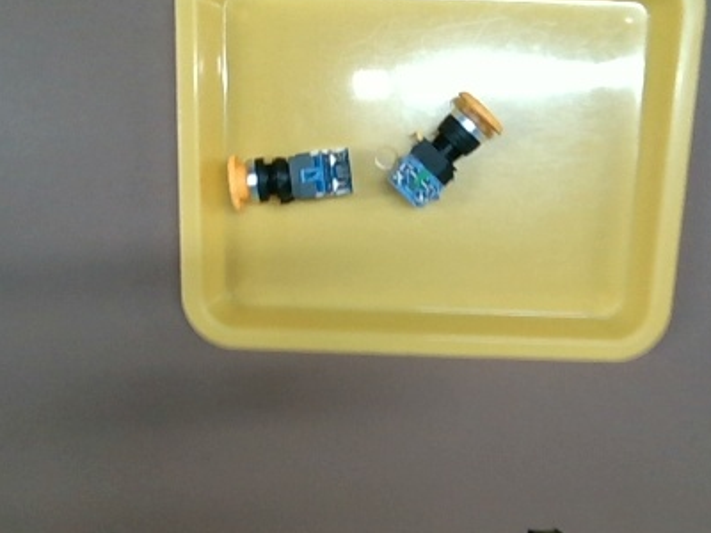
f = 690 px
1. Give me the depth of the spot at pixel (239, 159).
Depth: 19.1 inches.
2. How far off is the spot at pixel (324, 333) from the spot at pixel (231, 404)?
approx 3.9 inches
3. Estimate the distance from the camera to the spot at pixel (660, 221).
Roughly 17.8 inches from the viewpoint.
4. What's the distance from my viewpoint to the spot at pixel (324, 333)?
Its depth is about 18.6 inches.
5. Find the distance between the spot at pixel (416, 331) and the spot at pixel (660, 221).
I get 7.0 inches.
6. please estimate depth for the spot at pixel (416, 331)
Looks like 18.7 inches.
